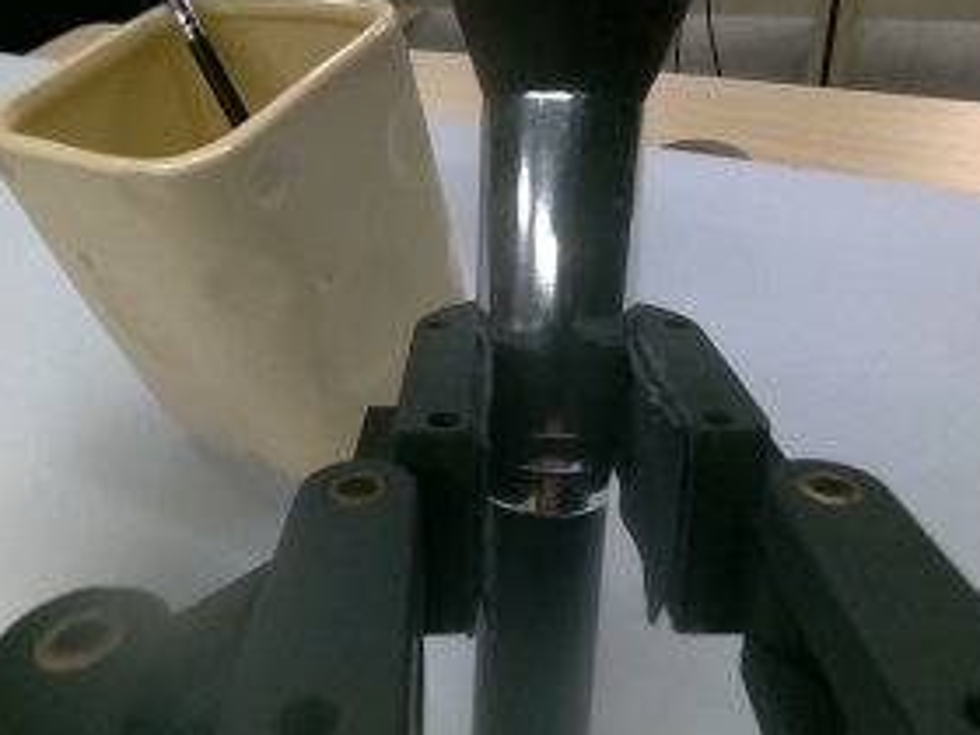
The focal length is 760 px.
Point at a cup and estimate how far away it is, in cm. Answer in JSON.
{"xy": [246, 239], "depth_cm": 15.4}
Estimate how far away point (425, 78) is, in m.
0.438
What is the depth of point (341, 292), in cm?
17.8
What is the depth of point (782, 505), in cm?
6.8
